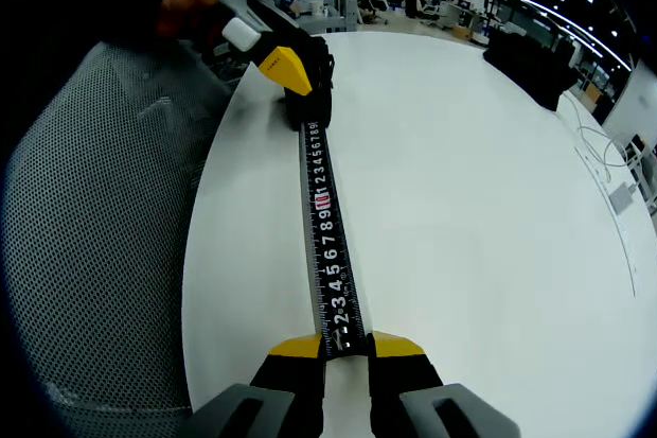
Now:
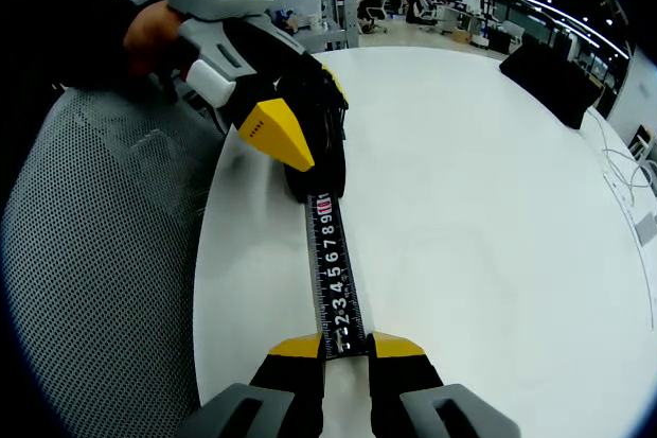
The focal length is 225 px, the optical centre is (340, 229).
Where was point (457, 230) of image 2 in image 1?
[422, 159]
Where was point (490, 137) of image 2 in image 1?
[461, 103]
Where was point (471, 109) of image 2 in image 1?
[447, 84]
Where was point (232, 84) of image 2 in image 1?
[258, 35]
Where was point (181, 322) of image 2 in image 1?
[180, 234]
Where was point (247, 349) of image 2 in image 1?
[239, 241]
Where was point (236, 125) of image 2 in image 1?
[257, 63]
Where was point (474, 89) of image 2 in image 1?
[455, 70]
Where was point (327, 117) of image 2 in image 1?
[321, 68]
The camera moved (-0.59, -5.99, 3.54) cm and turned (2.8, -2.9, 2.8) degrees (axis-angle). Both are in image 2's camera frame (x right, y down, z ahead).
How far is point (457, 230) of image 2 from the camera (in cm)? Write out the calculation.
Same point in image 1: (422, 159)
Lens distortion: too large to triangulate
Depth ≈ 15.4 cm
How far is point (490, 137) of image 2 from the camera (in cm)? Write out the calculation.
Same point in image 1: (461, 103)
Lens distortion: too large to triangulate
Depth ≈ 20.5 cm
